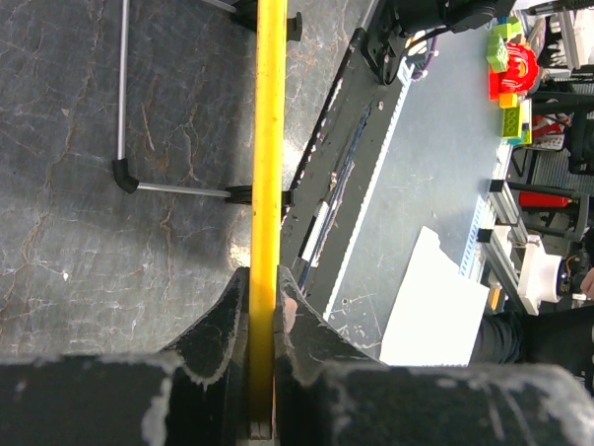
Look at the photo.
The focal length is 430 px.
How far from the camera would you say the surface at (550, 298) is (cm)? 102.6 centimeters
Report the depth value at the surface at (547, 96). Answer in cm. 312.4 centimeters
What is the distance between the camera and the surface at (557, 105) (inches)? 123.6 inches
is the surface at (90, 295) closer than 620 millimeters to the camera yes
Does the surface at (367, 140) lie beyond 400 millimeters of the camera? yes
